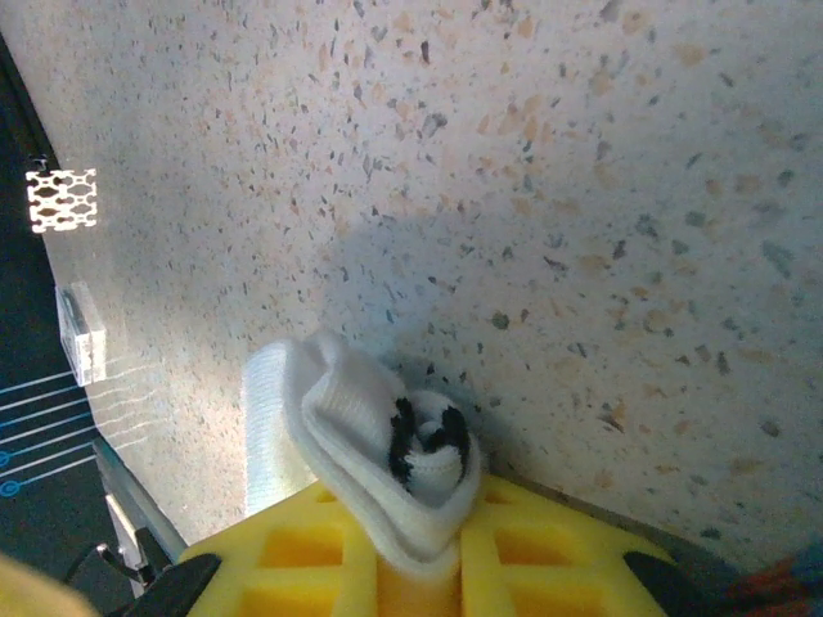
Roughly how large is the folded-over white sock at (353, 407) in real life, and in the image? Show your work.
Actual size ≈ 4.1 cm
Edge pixels: (292, 339), (459, 526)
Apparent size = √((459 - 292)² + (526 - 339)²) = 251 px
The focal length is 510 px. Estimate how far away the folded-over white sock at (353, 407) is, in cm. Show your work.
Distance from the camera = focal length × actual size / apparent size = 510 × 4.1 / 251 = 8.3 cm
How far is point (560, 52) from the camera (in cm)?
6.9
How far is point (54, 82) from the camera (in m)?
0.298
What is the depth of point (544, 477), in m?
0.090
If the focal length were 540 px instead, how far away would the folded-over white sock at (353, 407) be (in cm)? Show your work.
Distance from the camera = focal length × actual size / apparent size = 540 × 4.1 / 251 = 8.8 cm
